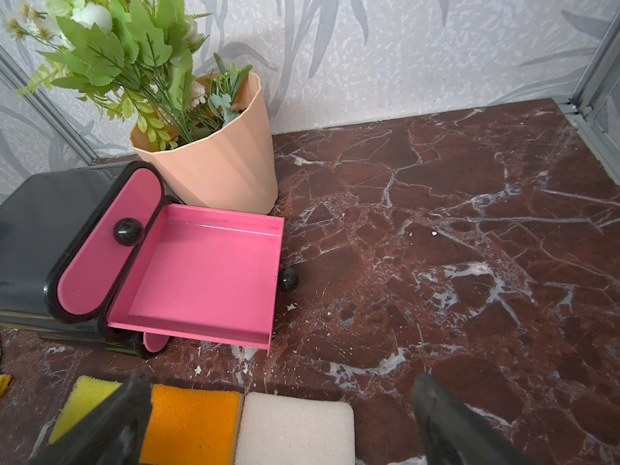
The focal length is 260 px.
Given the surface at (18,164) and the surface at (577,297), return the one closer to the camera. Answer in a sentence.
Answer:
Between the surface at (18,164) and the surface at (577,297), the one that comes first in depth is the surface at (577,297).
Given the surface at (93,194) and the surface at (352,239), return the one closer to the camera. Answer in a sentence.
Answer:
Between the surface at (93,194) and the surface at (352,239), the one that comes first in depth is the surface at (93,194).
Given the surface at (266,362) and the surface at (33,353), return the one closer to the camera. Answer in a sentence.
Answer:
Between the surface at (266,362) and the surface at (33,353), the one that comes first in depth is the surface at (266,362).
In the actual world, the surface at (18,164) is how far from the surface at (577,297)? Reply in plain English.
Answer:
Straight-line distance, the surface at (18,164) to the surface at (577,297): 1.099 m.
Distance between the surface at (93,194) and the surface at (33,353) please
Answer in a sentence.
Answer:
The segment joining the surface at (93,194) and the surface at (33,353) has a length of 0.325 m.
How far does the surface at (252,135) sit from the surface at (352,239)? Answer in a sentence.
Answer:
The vector from the surface at (352,239) to the surface at (252,135) has a length of 0.200 m.
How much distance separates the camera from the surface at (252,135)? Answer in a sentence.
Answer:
The camera sees the surface at (252,135) at a depth of 0.337 m.
